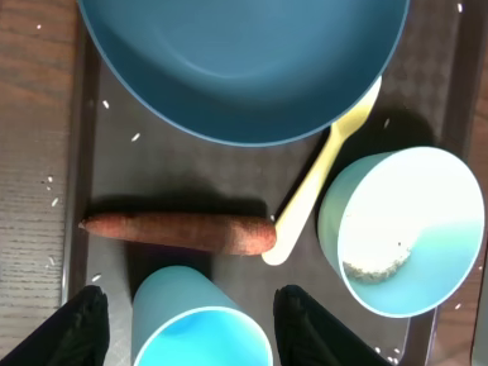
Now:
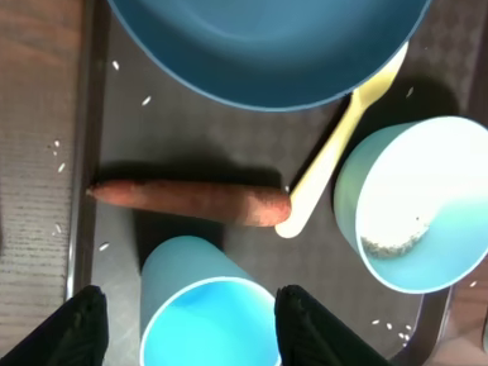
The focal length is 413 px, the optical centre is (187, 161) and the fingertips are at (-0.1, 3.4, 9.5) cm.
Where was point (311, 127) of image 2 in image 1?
[294, 158]
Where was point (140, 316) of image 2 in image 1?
[132, 346]
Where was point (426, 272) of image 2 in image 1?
[410, 296]
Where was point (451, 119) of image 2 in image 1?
[426, 149]
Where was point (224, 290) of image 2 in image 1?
[213, 319]
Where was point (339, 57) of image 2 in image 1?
[317, 92]
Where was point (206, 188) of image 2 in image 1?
[194, 219]
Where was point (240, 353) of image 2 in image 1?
out of view
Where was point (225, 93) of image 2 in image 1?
[209, 130]
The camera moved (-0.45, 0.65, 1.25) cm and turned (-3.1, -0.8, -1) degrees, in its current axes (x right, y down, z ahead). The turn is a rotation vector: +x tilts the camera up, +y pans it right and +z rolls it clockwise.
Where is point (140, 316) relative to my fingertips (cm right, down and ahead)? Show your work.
In image 1: (132, 346)
Lens distortion: small
Without the rotation = (132, 346) rotated by (3.1, 0.8, 1) degrees = (136, 319)
Shift in x = 136 − 140 = -4 px, too small to triangulate
Estimated depth ≈ 22.8 cm
Right of the camera = (x − centre x) × depth / focal length = (140 − 187) × 22.8 / 413 = -2.6 cm
Down from the camera = (y − centre y) × depth / focal length = (316 − 161) × 22.8 / 413 = 8.6 cm
From the fingertips = (right, down, depth) − fingertips = (-2.6, 8.6, 22.8) − (-0.1, 3.4, 9.5) = (-2.5, 5.2, 13.3) cm
Would the fingertips close on that exact spot? no
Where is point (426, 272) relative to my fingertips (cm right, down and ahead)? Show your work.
In image 1: (410, 296)
Lens distortion: small, but the shift is too small to rely on once the turn is undone
Estimated depth ≈ 28.7 cm
Right of the camera ≈ 16.8 cm
Down from the camera ≈ 7.8 cm
From the fingertips = (right, down, depth) − fingertips = (16.8, 7.8, 28.7) − (-0.1, 3.4, 9.5) = (16.9, 4.4, 19.2) cm
Would the fingertips close on that exact spot? no
